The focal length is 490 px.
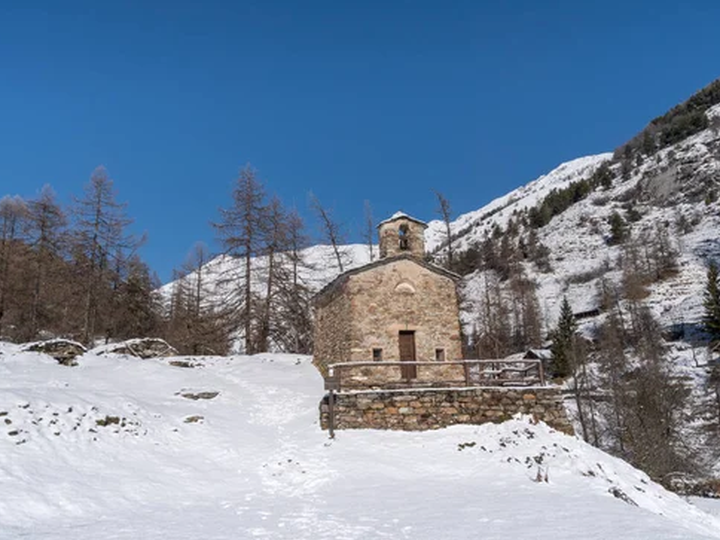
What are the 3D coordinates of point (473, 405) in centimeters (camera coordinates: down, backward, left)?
(409, -1474, -344)

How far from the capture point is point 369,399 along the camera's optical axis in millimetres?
14460

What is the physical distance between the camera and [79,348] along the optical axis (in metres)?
19.8

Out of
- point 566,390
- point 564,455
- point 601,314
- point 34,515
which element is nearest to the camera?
point 34,515

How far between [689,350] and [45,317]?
54.6 m

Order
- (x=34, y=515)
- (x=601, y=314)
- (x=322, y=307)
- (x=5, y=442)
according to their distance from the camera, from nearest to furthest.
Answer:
(x=34, y=515) < (x=5, y=442) < (x=322, y=307) < (x=601, y=314)

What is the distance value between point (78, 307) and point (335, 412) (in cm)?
1976

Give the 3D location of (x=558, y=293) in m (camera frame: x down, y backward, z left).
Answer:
(3.66, -74.40, -30.44)

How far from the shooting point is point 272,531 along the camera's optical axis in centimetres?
740

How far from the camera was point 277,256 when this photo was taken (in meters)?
28.9

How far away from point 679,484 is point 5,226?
38.2 metres

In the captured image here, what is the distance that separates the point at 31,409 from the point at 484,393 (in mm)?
11621

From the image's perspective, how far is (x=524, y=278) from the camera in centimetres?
7821

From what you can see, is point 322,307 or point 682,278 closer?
point 322,307

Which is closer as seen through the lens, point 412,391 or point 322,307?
point 412,391

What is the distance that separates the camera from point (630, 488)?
11.6 metres

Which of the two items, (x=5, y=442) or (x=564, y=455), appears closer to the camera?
(x=5, y=442)

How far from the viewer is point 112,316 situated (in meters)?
29.1

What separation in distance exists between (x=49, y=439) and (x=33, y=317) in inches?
769

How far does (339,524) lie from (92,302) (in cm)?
2353

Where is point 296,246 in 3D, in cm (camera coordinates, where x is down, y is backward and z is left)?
(-142, -2971, 377)

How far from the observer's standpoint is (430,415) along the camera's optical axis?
14497mm

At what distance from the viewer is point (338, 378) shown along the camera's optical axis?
14435 mm
